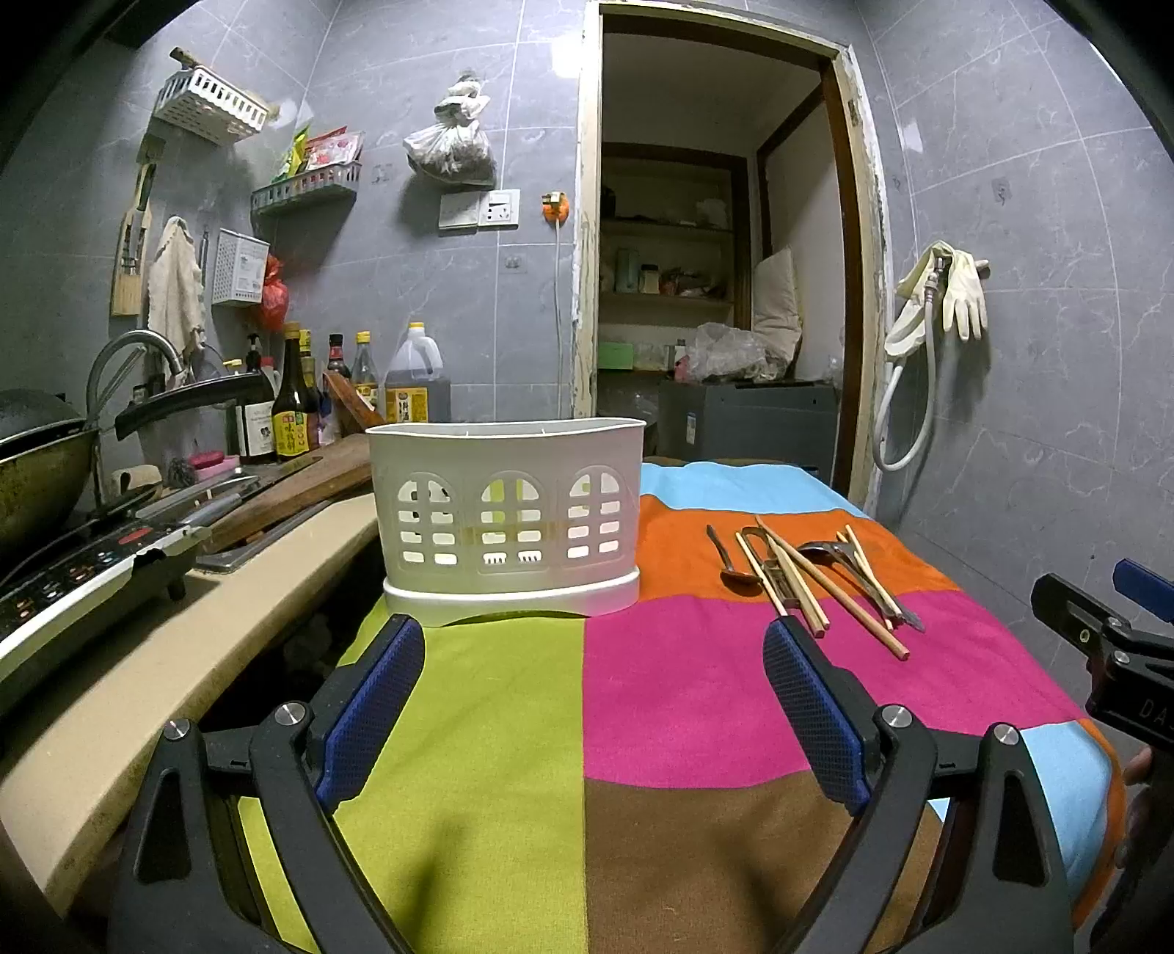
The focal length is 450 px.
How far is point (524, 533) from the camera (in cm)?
27.7
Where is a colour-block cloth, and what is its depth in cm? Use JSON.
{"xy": [605, 783], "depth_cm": 16.3}
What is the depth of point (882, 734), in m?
0.061
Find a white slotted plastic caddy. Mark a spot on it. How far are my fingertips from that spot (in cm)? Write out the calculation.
Where the fingertips would meet: pixel (589, 612), depth ≈ 13.1 cm
White slotted plastic caddy: pixel (495, 518), depth ≈ 27.0 cm
Ahead = object depth - fingertip depth = 27.0 - 13.1 = 13.9 cm
Right of the fingertips ≈ -5.7 cm
Down from the fingertips ≈ -2.1 cm
Straight-line distance = √(ahead² + right² + down²) = √(13.9² + (-5.7)² + (-2.1)²) = 15.2 cm
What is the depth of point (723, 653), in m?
0.257
